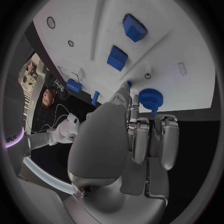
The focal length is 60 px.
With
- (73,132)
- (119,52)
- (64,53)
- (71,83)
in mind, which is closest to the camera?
(119,52)

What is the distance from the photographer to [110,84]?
16.0 cm

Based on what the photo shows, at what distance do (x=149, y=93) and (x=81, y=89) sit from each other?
0.291 m

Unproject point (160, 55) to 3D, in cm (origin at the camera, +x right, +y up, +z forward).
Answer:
(6.1, 5.7, 5.3)

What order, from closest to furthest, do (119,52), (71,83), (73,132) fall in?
(119,52), (71,83), (73,132)

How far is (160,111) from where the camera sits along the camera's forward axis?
18.1 centimetres

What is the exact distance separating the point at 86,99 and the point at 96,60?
1.356 feet

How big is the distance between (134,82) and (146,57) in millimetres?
54

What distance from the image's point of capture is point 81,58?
9.9 cm

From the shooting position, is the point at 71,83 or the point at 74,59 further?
the point at 71,83

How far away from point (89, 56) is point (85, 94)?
11.72 inches

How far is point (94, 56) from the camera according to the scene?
9.6 centimetres

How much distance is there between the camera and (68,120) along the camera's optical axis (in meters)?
0.273

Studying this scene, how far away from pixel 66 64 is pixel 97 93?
4.70 inches

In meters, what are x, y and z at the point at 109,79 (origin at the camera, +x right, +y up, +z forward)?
(-0.007, 0.062, 0.144)

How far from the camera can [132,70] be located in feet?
0.310

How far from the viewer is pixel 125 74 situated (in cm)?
11.0

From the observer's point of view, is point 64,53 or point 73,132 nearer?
point 64,53

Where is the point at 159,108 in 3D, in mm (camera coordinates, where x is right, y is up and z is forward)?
(140, 9, 155)

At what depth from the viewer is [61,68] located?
0.125m

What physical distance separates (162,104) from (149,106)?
0.032 m

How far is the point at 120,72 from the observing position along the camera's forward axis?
0.100 metres
